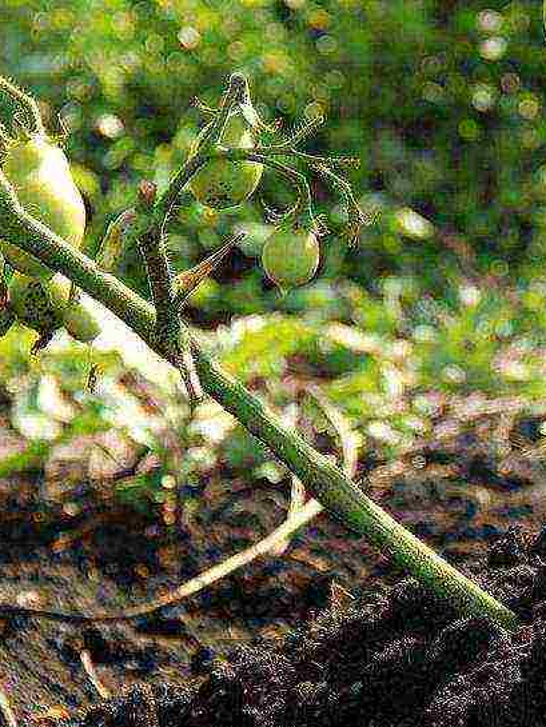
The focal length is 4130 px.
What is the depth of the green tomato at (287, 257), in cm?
152.5
